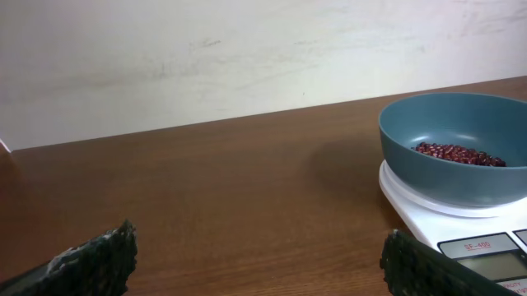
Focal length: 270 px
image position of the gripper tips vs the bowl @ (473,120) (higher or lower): lower
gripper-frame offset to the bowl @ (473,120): right by 26.3 cm / down by 4.3 cm / forward by 24.5 cm
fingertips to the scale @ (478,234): 26.5 cm
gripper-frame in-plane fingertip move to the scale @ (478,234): right by 20.6 cm / down by 11.4 cm
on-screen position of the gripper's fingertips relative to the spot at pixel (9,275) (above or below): above
